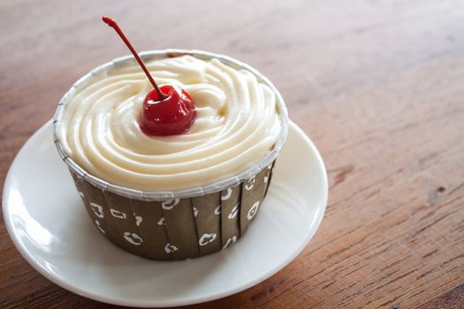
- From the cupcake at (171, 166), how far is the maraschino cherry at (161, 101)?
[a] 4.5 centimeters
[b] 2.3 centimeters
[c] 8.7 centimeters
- b
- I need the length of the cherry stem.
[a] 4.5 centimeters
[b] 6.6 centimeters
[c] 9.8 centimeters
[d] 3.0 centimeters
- d
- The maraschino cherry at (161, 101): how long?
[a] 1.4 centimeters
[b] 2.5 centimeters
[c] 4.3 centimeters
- c
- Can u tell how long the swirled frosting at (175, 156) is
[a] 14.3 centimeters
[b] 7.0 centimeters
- b
